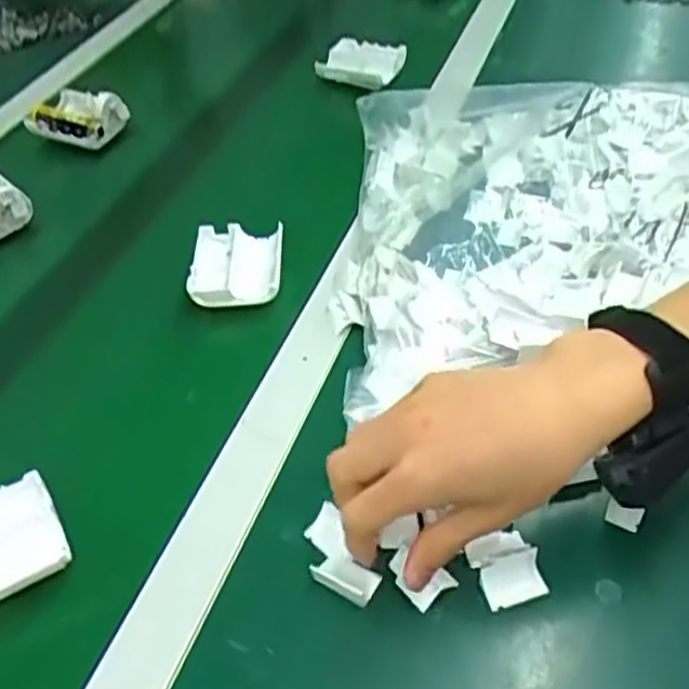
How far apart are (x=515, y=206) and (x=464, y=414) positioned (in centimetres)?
22.9

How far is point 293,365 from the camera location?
532mm

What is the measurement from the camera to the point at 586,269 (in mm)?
538

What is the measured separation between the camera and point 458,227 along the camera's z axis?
549 mm

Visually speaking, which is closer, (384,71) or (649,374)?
(649,374)

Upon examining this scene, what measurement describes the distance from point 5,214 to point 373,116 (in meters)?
0.339

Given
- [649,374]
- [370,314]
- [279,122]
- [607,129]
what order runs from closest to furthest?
1. [649,374]
2. [370,314]
3. [607,129]
4. [279,122]

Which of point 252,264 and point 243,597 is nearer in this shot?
point 243,597

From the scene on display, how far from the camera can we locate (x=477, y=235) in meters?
0.521

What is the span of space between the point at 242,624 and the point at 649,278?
34.8 cm

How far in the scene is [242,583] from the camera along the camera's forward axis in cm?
41.0

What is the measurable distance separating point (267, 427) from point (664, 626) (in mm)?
254

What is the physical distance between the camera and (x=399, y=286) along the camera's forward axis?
0.555 metres

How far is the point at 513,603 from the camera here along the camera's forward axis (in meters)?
0.400

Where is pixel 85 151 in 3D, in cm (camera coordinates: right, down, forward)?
(-25.4, -18.9, 75.4)

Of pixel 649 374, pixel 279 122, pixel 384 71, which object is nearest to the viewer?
pixel 649 374

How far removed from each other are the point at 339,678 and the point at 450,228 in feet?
1.025

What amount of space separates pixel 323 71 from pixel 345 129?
79 mm

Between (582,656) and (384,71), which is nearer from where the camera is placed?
(582,656)

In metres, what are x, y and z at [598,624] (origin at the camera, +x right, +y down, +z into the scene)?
(0.130, 0.144, 0.391)

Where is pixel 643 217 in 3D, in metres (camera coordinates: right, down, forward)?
(0.224, -0.095, 0.577)

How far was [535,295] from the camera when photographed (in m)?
0.607

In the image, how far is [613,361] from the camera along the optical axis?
0.359m
